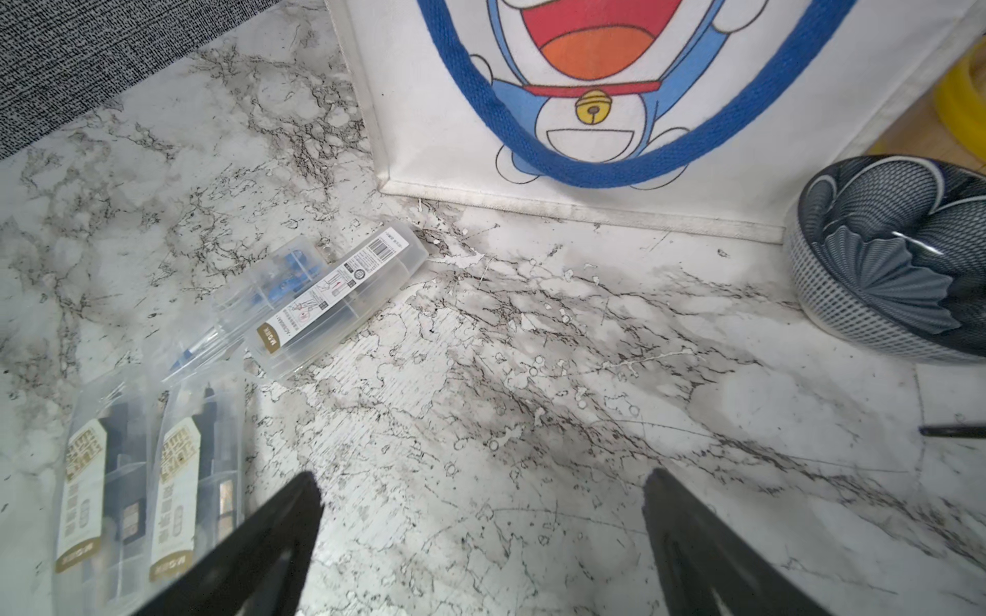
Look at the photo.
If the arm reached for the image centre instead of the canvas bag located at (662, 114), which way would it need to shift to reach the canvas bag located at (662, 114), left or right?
right

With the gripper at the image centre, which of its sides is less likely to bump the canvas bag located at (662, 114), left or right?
left

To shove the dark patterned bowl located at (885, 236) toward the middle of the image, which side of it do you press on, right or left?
right

